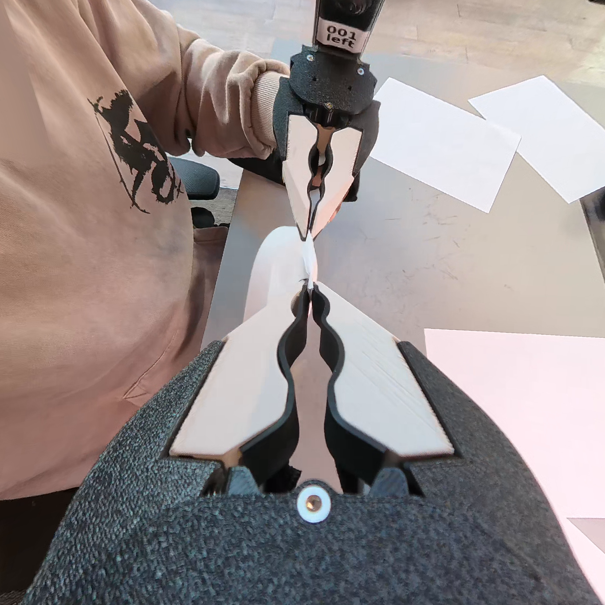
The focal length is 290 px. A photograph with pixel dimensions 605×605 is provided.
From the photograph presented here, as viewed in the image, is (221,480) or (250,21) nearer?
(221,480)

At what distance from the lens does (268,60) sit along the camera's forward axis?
0.346 metres

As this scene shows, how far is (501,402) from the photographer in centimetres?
35.5

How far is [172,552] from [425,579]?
39 mm

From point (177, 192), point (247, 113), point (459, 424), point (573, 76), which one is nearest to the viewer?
point (459, 424)

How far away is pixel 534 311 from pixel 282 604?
0.501 meters

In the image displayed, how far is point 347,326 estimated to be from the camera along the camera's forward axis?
10.3 centimetres

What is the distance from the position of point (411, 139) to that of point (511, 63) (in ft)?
6.758

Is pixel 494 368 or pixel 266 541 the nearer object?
pixel 266 541

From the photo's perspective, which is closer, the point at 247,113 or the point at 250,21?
the point at 247,113

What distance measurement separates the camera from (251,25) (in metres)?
1.829

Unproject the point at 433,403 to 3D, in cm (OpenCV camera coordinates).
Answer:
(3.4, 2.6, 7.3)

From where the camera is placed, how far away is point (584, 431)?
1.126ft

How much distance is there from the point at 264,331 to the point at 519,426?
399mm

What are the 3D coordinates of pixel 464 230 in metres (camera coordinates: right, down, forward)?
(0.258, -0.113, 0.461)

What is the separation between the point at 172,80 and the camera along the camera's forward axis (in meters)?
0.389

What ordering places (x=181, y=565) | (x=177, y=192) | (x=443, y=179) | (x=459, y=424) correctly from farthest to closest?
1. (x=443, y=179)
2. (x=177, y=192)
3. (x=459, y=424)
4. (x=181, y=565)

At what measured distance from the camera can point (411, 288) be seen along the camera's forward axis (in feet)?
1.363

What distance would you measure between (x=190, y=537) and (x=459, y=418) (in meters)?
0.062

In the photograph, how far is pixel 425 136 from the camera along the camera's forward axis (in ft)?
1.777

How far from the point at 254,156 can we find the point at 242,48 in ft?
5.774

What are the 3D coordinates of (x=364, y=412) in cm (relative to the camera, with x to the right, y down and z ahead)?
(1.6, 2.8, 7.1)

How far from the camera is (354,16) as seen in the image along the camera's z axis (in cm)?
21.4
